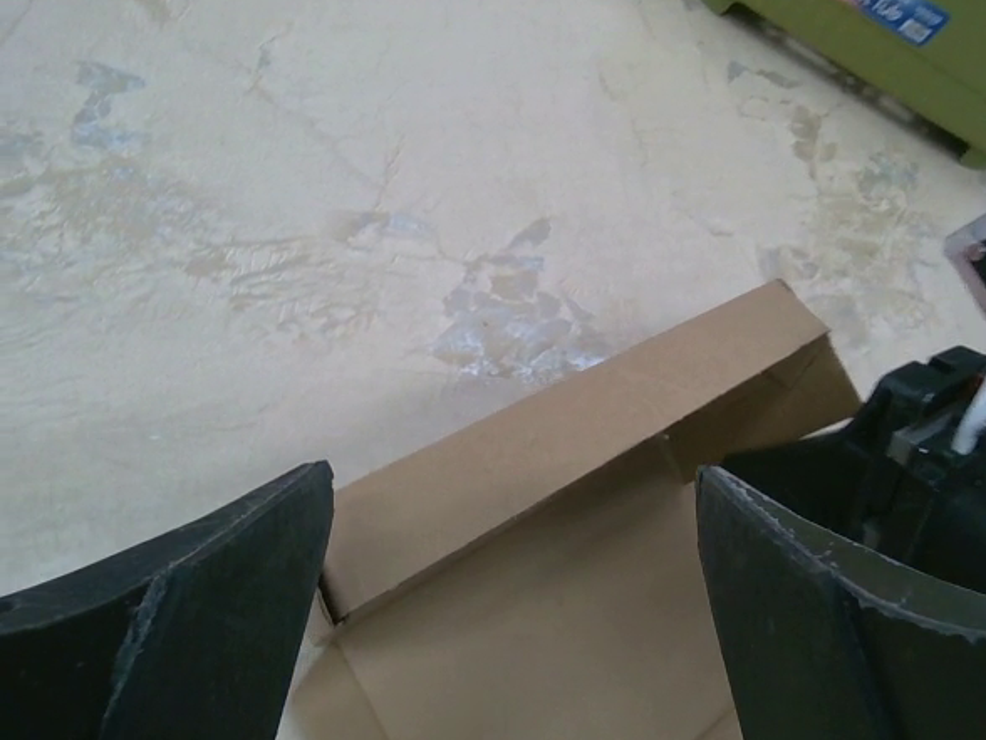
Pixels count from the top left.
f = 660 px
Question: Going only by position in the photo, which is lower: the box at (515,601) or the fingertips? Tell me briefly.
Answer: The box at (515,601) is lower in the photo.

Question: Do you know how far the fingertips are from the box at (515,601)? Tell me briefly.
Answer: Close to 181 millimetres.

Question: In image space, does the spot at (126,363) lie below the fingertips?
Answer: No.

